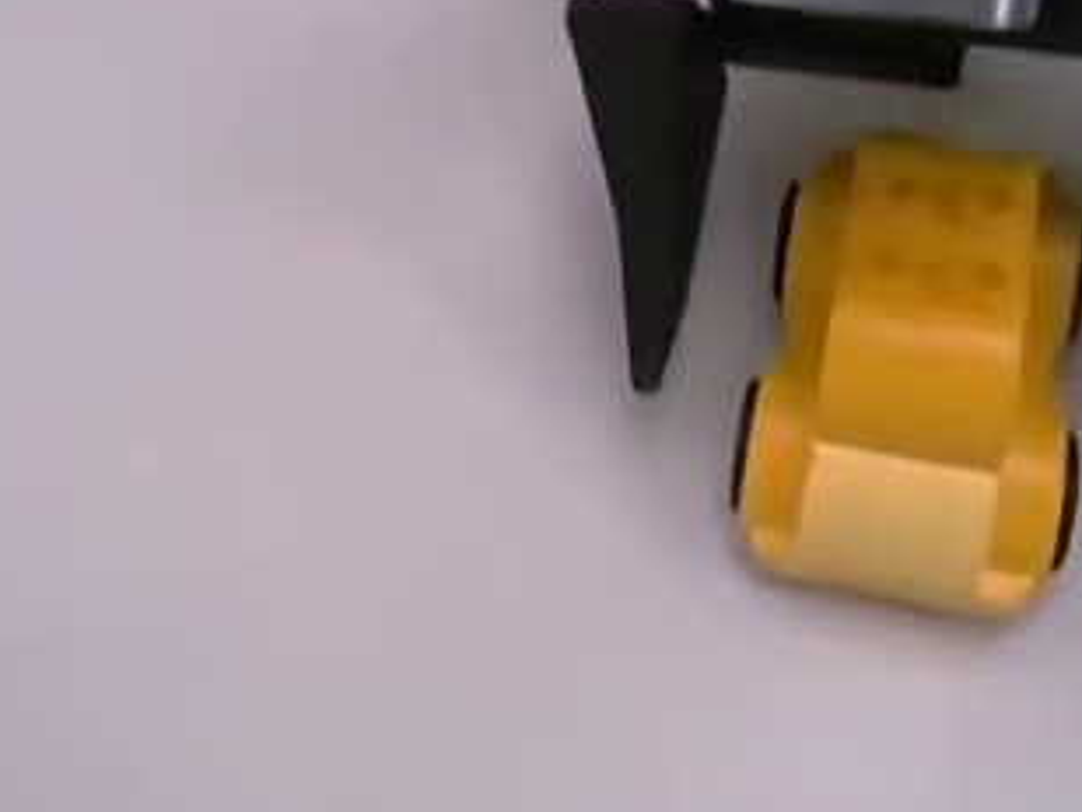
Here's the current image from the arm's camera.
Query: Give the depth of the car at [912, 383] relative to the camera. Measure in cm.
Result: 23.9 centimetres.
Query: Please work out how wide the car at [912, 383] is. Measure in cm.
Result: 5.1 centimetres.
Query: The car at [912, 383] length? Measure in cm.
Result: 8.6 centimetres.
